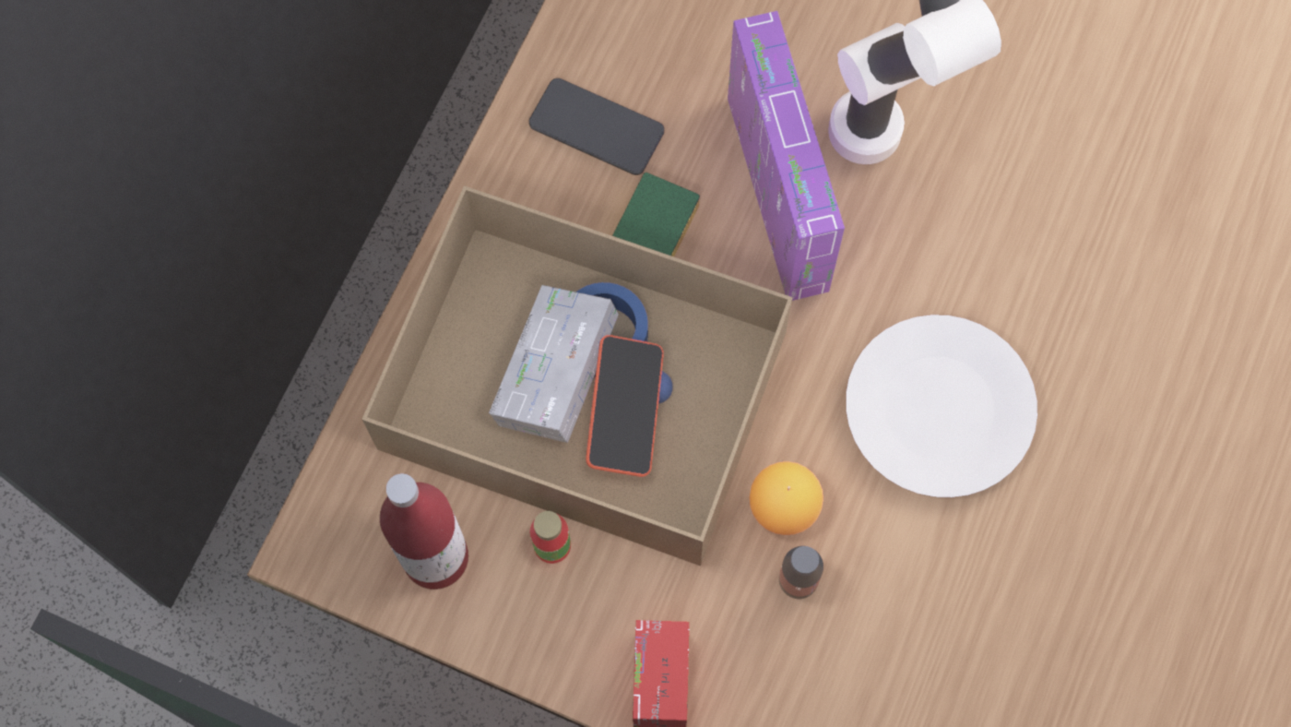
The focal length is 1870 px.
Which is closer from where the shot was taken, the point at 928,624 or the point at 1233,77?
the point at 928,624

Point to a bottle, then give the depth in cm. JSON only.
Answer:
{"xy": [550, 537], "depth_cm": 204.3}

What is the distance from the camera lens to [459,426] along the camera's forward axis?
7.168 ft

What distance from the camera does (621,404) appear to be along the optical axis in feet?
6.909

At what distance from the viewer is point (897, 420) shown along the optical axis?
218.3 centimetres

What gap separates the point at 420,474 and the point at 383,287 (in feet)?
3.103

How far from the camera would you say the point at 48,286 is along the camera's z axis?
2076 mm

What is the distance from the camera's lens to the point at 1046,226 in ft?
7.431

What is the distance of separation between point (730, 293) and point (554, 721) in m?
0.951

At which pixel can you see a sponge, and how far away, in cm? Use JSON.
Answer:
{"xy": [657, 215], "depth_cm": 223.9}

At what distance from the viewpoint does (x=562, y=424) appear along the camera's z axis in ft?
6.812

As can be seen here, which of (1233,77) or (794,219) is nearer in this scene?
(794,219)

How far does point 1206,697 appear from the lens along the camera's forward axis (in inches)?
81.93

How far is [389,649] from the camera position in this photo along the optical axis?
9.425ft

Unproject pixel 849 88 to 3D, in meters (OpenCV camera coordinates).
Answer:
(0.236, -0.318, 2.160)

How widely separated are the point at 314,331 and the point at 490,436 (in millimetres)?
929

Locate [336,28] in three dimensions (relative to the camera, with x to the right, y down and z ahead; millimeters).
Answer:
(-429, -464, 2591)

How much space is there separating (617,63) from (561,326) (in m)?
0.399
